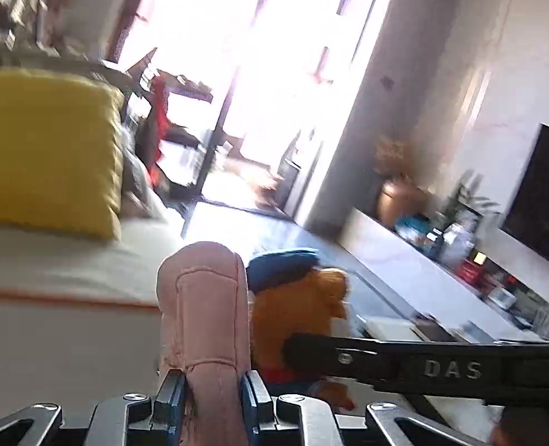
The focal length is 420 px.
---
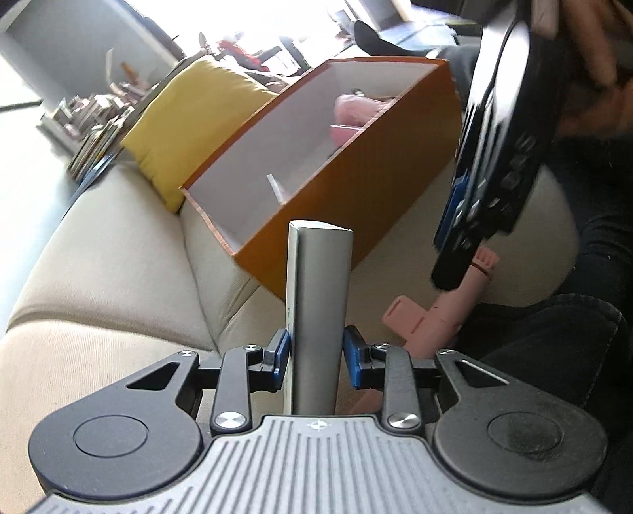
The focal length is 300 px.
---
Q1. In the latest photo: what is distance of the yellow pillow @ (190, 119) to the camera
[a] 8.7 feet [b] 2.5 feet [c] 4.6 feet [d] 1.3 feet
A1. b

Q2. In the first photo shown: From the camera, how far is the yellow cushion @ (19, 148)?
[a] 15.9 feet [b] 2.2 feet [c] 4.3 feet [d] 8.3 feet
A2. b

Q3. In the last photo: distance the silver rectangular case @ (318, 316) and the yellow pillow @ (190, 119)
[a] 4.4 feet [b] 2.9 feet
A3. b

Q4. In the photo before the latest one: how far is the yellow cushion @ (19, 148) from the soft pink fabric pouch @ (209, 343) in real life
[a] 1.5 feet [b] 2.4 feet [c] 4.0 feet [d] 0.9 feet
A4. b

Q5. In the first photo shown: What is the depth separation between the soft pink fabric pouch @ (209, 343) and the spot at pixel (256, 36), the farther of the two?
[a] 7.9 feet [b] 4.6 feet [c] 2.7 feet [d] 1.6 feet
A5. a

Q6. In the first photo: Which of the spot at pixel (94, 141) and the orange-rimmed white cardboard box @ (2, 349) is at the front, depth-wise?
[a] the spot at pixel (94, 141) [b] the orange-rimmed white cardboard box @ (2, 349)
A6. b

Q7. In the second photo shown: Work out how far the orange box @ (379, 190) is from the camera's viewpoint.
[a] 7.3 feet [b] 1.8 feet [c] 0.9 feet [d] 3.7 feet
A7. c

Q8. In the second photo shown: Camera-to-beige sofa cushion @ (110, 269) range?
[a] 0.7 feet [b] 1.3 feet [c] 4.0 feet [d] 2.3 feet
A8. b

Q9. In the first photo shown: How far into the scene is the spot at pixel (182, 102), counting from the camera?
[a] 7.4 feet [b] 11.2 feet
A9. a

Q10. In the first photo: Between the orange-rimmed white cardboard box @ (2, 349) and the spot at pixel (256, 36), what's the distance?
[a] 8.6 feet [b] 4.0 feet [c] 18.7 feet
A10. a

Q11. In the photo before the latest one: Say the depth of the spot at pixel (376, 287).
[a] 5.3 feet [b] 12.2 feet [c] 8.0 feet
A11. c

